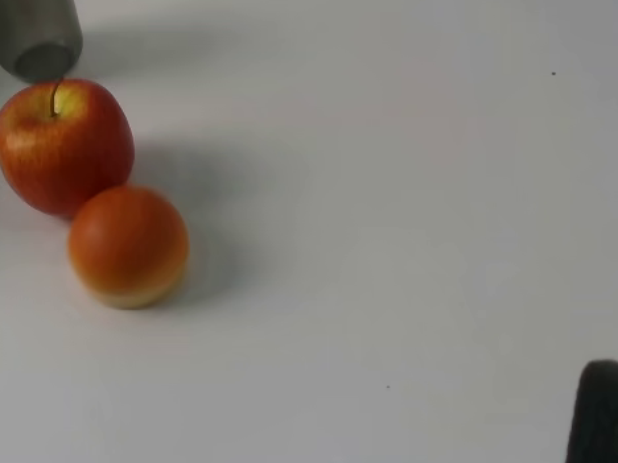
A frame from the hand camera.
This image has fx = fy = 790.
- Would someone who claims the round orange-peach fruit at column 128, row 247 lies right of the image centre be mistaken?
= yes
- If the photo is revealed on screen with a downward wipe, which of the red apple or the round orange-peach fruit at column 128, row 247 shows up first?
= the red apple
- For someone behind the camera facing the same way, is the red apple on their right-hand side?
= no
